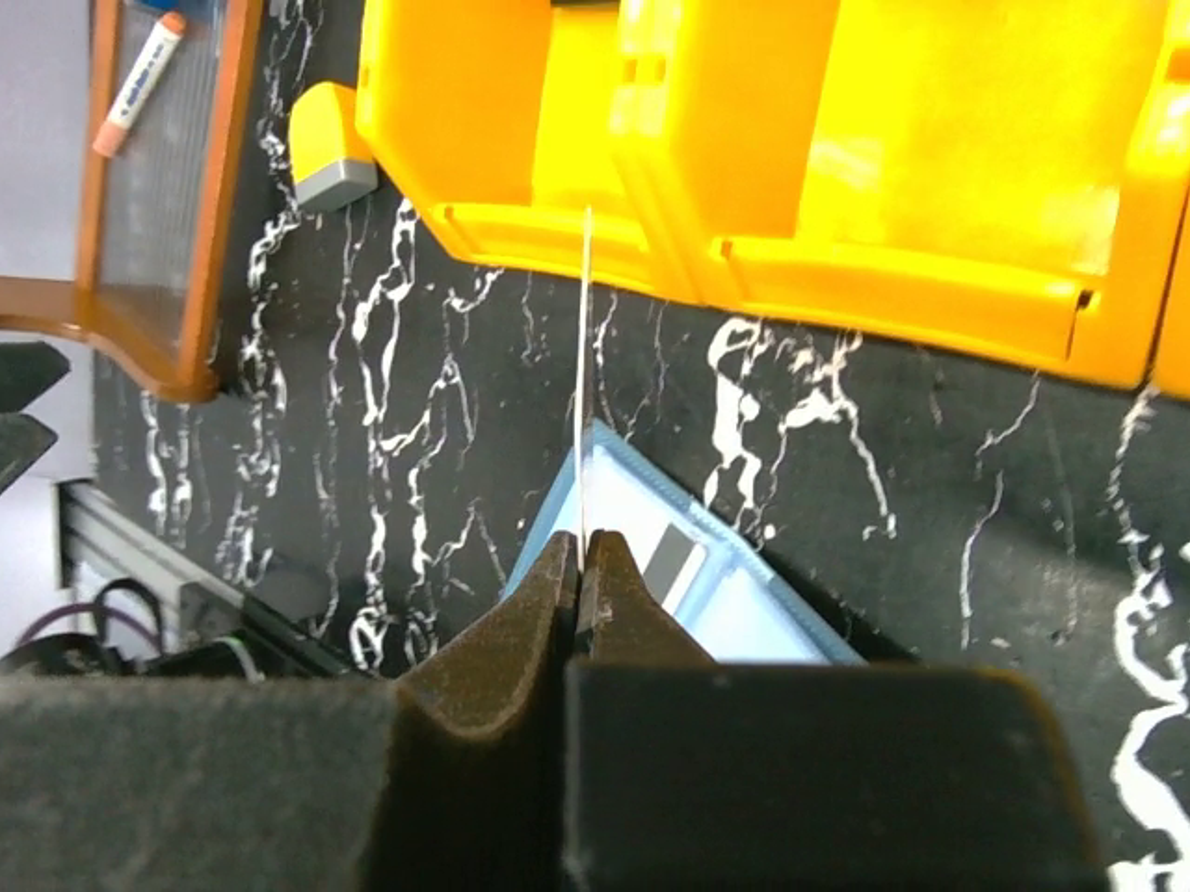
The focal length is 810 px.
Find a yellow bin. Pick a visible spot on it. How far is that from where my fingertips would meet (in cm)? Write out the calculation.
Where the fingertips would meet: at (583, 549), depth: about 14.9 cm
Yellow bin: at (906, 162), depth: about 23.6 cm
Forward = object depth - fingertip depth = 23.6 - 14.9 = 8.7 cm
Right of the fingertips: about 9.0 cm
Down from the fingertips: about -10.4 cm
Straight-line distance = sqrt(forward^2 + right^2 + down^2) = sqrt(8.7^2 + 9.0^2 + (-10.4)^2) = 16.3 cm
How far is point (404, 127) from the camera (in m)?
0.276
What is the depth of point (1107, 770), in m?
0.221
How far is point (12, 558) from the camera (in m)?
0.665
